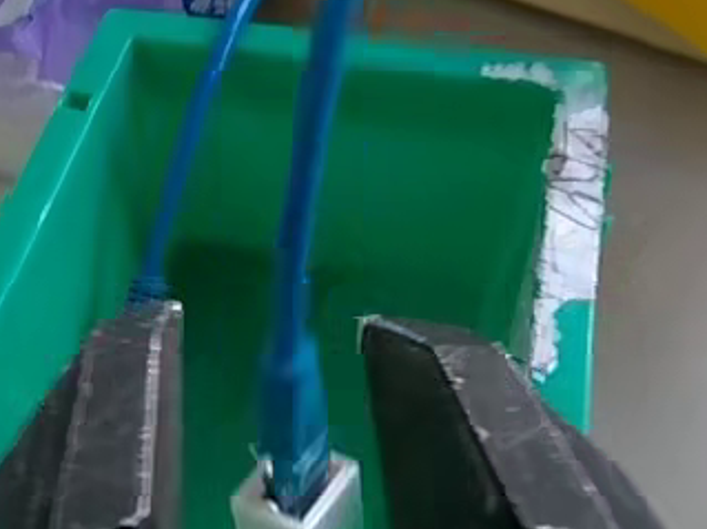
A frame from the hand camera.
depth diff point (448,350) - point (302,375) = -3 centimeters.
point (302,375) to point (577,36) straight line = 22 centimeters.
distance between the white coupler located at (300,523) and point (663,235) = 18 centimeters.
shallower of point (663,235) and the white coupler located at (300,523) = The white coupler located at (300,523).
